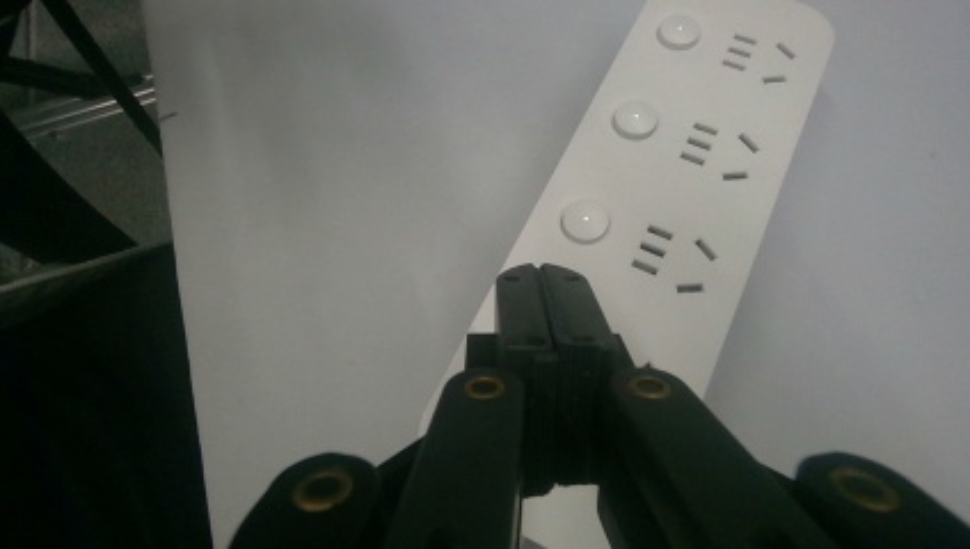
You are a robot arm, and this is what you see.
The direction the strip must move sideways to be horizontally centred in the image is left.
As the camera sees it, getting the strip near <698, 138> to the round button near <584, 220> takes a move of 4.0 cm left, 2.9 cm down and 0.9 cm back.
